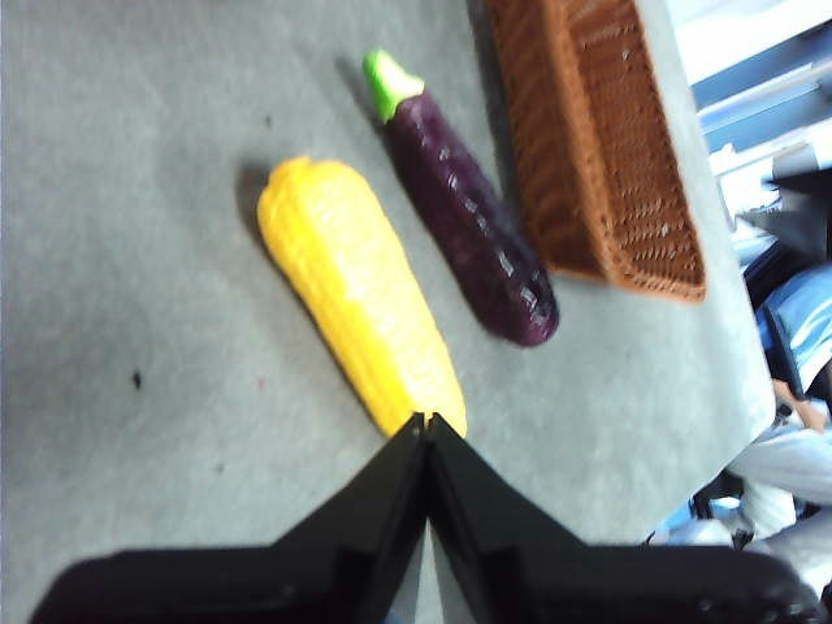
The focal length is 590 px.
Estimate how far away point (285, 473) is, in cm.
21.0
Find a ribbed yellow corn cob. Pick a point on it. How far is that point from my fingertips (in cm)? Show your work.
Where the fingertips would meet: pixel (425, 432), depth ~ 13.3 cm
Ribbed yellow corn cob: pixel (330, 237), depth ~ 20.9 cm
Forward = object depth - fingertip depth = 20.9 - 13.3 = 7.6 cm
Right of the fingertips ~ -3.4 cm
Down from the fingertips ~ -5.4 cm
Straight-line distance = sqrt(forward**2 + right**2 + down**2) = sqrt(7.6**2 + (-3.4)**2 + (-5.4)**2) = 9.9 cm
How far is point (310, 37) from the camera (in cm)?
27.8
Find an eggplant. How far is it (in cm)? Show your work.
Pixel: (498, 269)
Edge pixels: (376, 51), (539, 343)
Apparent span = sqrt((539 - 376)**2 + (343 - 51)**2) = 334 px
True span ~ 16.5 cm
Distance = focal length * true span / apparent span = 590 * 16.5 / 334 = 29.1 cm
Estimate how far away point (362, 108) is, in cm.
29.5
